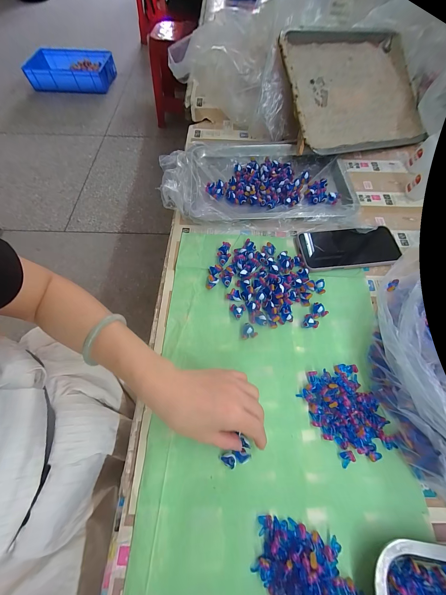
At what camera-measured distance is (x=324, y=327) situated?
333 millimetres

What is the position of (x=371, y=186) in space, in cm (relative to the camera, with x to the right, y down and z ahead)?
(30.0, -22.4, 46.7)

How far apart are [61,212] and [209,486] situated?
5.871 ft

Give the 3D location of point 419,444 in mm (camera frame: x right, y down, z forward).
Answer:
(216, 162, 255)

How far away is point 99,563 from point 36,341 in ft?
0.996

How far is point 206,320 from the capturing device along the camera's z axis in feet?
1.093

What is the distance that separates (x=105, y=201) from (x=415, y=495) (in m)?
1.840

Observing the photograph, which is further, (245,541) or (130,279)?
(130,279)

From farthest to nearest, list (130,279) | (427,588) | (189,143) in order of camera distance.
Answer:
(130,279) > (189,143) > (427,588)

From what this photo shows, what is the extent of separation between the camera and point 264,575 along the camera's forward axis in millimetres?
218

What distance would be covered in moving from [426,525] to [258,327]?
0.265m

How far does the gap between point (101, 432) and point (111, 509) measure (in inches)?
4.55

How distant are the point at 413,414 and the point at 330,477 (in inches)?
4.62

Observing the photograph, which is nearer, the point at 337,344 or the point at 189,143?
the point at 337,344

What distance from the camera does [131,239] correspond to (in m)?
1.363

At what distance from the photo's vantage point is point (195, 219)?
1.291ft

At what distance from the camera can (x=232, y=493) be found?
249mm

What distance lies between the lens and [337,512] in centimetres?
24.2

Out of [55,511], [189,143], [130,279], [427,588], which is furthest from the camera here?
[130,279]

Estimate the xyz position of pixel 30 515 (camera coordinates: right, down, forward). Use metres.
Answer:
(-0.214, 0.243, 0.258)

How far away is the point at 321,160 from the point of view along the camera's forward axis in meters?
0.484

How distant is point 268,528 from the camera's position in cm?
23.3

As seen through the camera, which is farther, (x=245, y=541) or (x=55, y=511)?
(x=55, y=511)
